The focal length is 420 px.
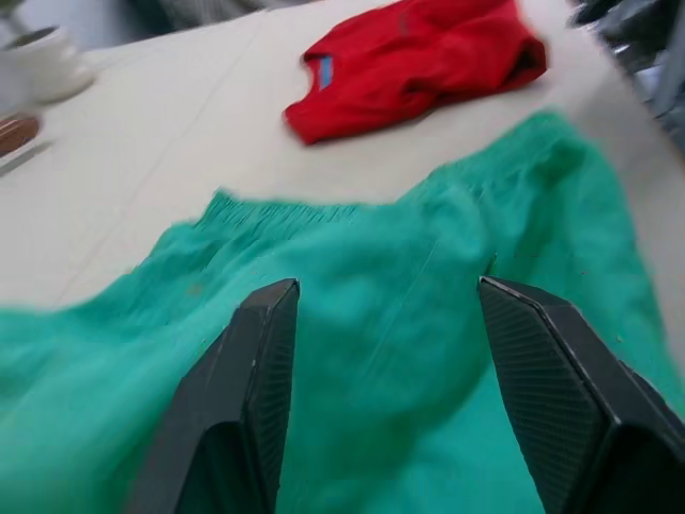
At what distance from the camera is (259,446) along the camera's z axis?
62 millimetres

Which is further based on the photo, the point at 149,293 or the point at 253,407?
the point at 149,293

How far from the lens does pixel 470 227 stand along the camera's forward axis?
161mm

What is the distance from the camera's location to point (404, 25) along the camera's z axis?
0.42 metres

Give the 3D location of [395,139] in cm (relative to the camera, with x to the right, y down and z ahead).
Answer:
(4.5, -9.7, 34.8)

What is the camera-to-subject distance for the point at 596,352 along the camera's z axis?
0.214ft

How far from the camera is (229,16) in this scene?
0.92 meters

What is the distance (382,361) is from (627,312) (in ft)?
0.28

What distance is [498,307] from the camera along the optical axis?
9.2cm

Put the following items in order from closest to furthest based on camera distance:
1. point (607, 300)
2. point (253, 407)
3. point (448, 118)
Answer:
point (253, 407)
point (607, 300)
point (448, 118)

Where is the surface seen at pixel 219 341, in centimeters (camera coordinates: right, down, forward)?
(-2.0, 1.4, 7.1)

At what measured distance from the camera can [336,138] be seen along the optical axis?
14.79 inches

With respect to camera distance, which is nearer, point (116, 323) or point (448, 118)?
point (116, 323)

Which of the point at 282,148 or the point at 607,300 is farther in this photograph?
the point at 282,148

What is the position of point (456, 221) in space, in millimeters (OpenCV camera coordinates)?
(46, -14, 169)

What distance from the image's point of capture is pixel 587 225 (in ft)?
0.60

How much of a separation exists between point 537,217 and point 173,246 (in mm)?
209

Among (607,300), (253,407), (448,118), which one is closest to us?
(253,407)

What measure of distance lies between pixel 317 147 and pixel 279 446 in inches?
12.93

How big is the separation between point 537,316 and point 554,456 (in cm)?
2.3

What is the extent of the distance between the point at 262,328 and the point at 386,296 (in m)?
0.09

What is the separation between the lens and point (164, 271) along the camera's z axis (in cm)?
25.7

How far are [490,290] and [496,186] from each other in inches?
4.82
